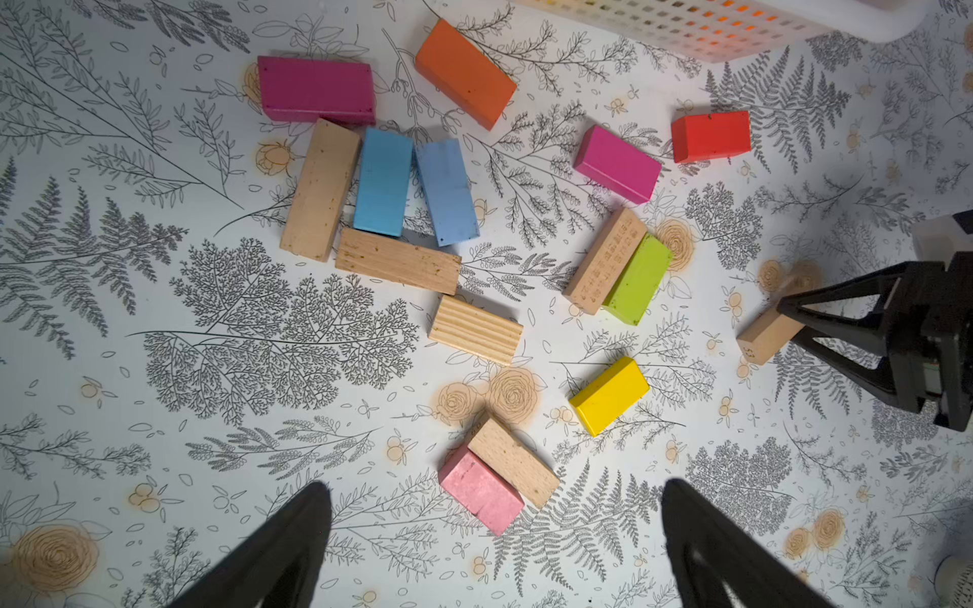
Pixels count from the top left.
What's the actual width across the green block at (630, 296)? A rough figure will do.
3 cm
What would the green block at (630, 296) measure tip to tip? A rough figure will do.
6 cm
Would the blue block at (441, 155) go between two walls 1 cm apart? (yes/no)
no
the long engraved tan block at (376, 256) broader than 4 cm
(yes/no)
no
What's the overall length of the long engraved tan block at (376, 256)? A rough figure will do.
7 cm
